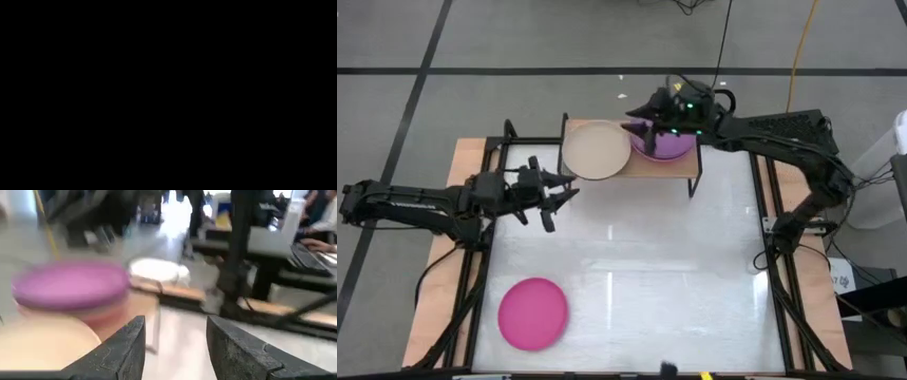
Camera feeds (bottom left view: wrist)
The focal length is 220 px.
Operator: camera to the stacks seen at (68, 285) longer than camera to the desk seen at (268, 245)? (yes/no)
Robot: No
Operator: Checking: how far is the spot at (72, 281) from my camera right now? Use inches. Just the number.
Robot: 15.6
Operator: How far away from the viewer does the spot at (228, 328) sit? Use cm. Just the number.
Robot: 8.6
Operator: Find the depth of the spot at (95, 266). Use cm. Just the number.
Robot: 45.6
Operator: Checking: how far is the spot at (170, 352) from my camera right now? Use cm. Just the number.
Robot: 55.0
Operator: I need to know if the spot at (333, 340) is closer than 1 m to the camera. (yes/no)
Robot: Yes
